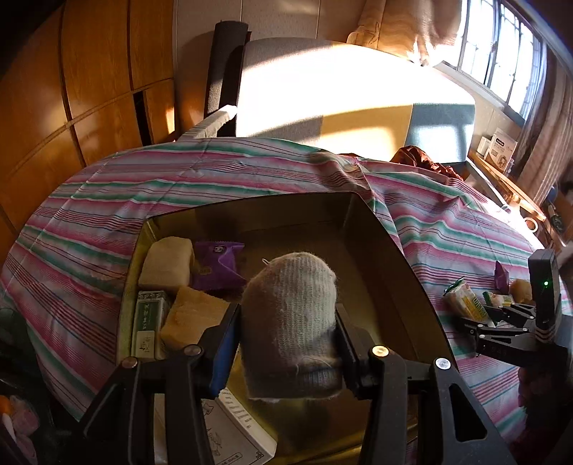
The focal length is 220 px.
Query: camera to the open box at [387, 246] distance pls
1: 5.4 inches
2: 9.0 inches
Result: 2
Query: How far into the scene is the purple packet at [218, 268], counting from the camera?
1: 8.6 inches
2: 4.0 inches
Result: 1
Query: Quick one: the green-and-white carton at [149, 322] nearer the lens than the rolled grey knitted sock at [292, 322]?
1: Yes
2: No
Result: 2
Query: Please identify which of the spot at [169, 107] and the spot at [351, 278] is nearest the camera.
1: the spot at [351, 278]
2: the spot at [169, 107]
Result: 1
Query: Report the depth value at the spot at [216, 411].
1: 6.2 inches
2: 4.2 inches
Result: 2
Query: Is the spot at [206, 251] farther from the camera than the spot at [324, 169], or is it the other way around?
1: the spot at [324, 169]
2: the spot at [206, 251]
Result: 1
